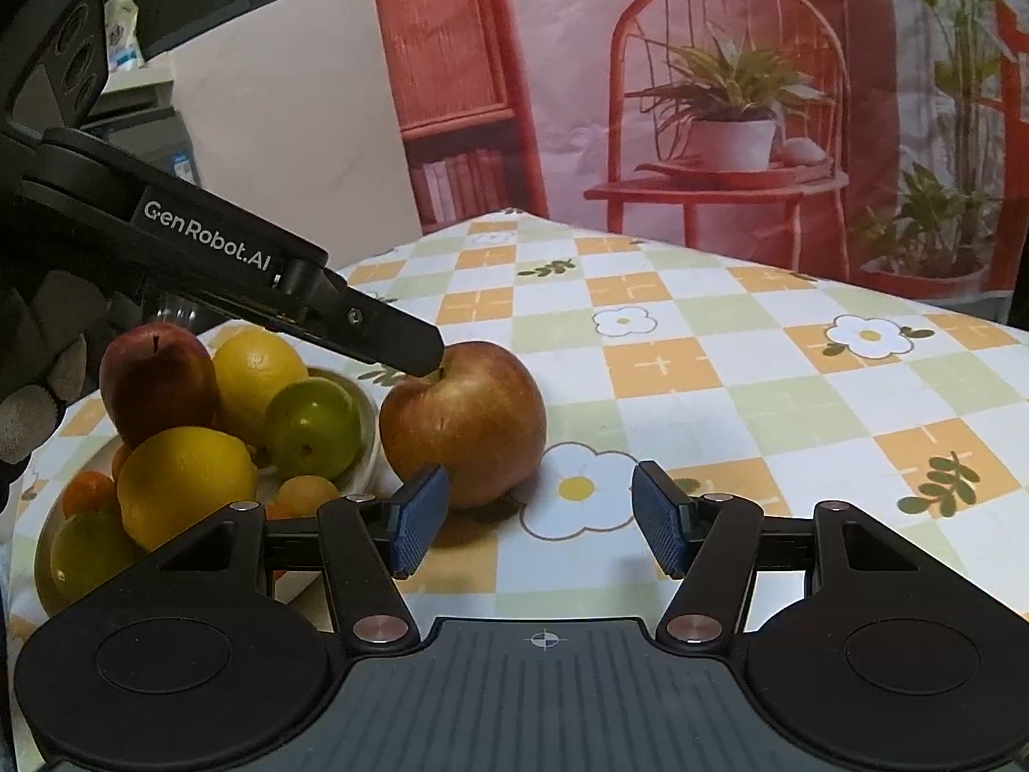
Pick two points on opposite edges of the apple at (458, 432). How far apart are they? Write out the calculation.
True size: about 6.1 cm
Endpoints: (398, 476), (533, 379)
Apparent size = sqrt((533 - 398)^2 + (476 - 379)^2) = 166 px
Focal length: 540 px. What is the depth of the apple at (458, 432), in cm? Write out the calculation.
Distance = focal length * true size / apparent size = 540 * 6.1 / 166 = 19.8 cm
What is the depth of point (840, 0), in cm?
62.6
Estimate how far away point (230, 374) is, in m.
0.234
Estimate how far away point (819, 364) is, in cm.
26.1
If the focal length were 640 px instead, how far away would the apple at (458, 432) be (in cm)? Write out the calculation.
Distance = focal length * true size / apparent size = 640 * 6.1 / 166 = 23.5 cm
